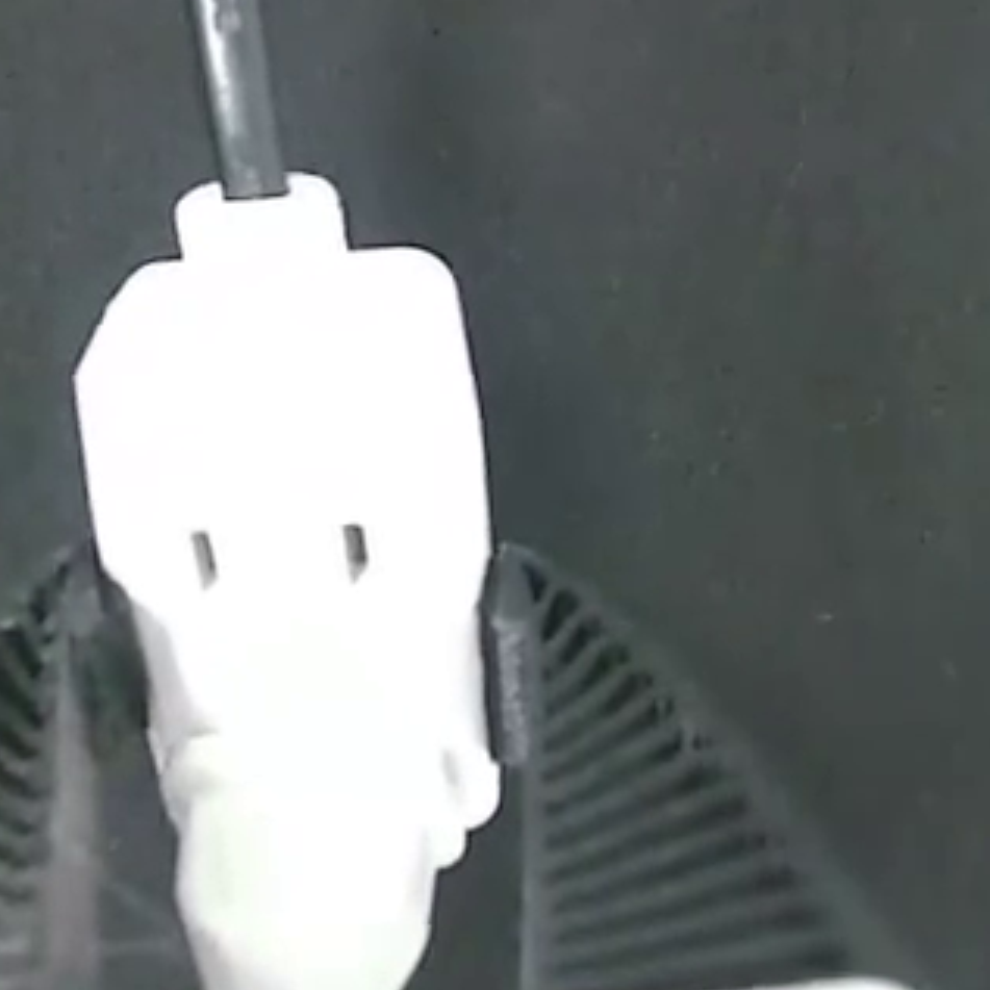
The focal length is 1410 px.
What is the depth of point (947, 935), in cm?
17.6
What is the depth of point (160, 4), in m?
0.16
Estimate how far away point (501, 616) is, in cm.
11.9
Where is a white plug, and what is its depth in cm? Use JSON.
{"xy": [273, 379], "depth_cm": 11.7}
